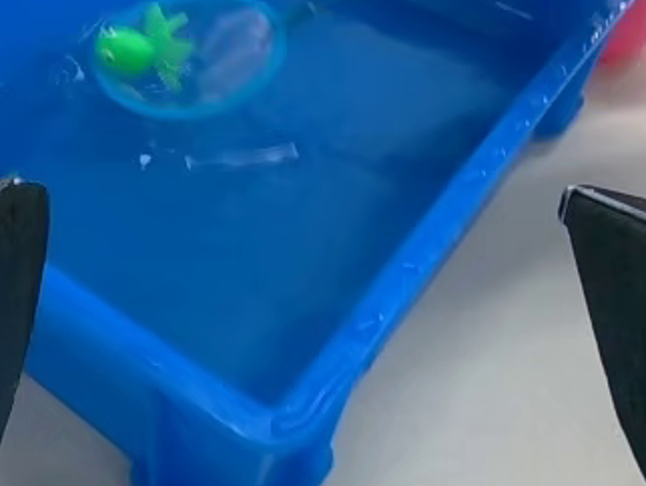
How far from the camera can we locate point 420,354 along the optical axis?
0.860ft

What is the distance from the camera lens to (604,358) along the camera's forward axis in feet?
0.32

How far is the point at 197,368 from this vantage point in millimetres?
175

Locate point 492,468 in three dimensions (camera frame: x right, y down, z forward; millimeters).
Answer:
(50, 67, 245)

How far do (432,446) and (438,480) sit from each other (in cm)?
1.0

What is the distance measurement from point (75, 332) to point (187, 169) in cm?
11.5

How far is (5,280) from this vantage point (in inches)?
3.29

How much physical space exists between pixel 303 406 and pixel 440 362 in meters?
0.10

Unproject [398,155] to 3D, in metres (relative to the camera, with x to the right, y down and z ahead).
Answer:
(0.029, -0.034, 0.313)

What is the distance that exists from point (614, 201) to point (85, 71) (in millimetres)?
256

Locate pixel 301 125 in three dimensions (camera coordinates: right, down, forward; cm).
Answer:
(-0.9, -4.6, 31.1)

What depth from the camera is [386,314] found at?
0.20 metres

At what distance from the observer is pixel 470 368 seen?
26.3 cm

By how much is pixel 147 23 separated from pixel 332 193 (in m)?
0.11

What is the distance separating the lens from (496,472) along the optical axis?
9.64 inches

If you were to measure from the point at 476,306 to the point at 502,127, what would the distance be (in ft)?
0.22

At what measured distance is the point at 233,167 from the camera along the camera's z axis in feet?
0.95

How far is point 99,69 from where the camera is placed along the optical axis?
30.6cm
